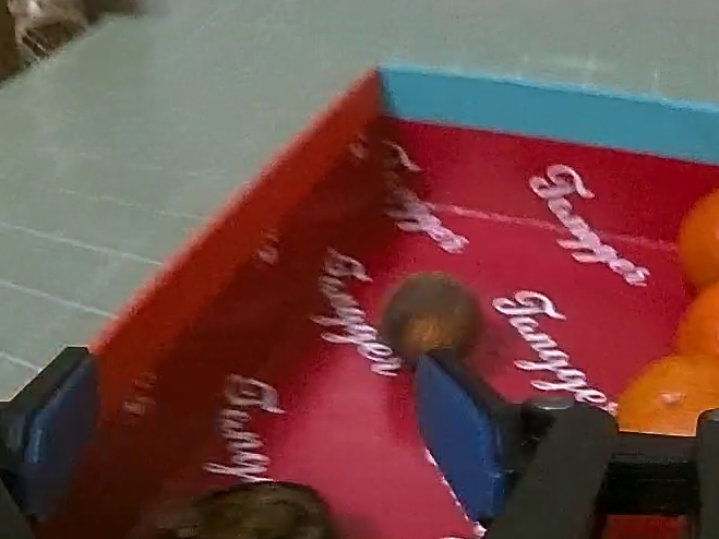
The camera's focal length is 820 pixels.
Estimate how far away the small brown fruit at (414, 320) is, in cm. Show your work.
True size ≈ 3.2 cm
Endpoints: (377, 328), (479, 308)
Size in pixels = √((479 − 377)² + (328 − 308)²) = 104 px
Distance = focal length × true size ÷ size in pixels = 820 × 3.2 ÷ 104 = 25.2 cm
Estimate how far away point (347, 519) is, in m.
0.196
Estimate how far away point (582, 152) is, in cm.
28.0
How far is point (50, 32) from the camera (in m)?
0.626
